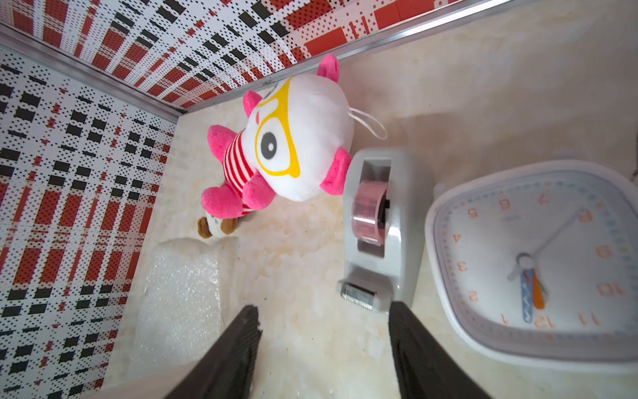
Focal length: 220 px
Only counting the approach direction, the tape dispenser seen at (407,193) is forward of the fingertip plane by 7.6 cm.
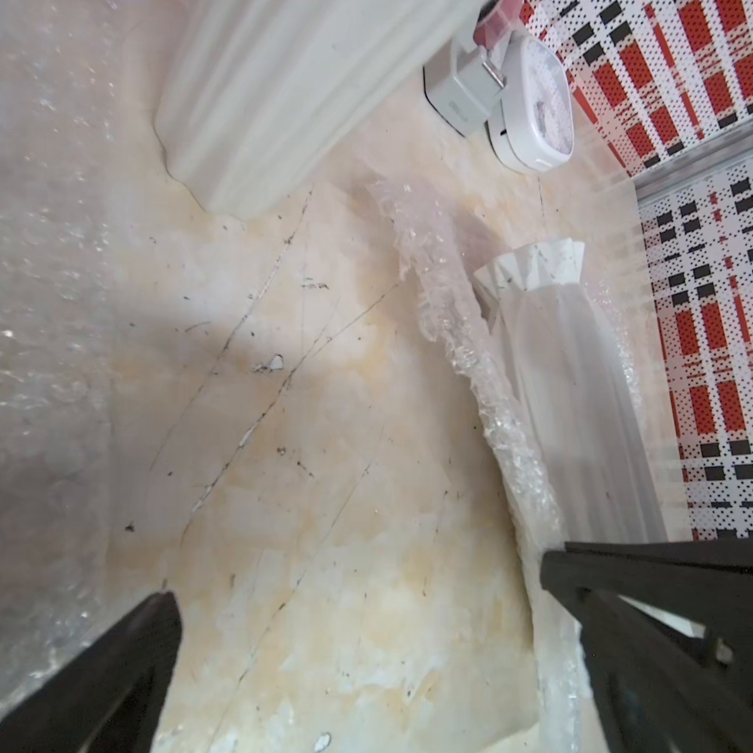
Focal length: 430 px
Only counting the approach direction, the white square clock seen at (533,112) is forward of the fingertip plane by 34.5 cm.
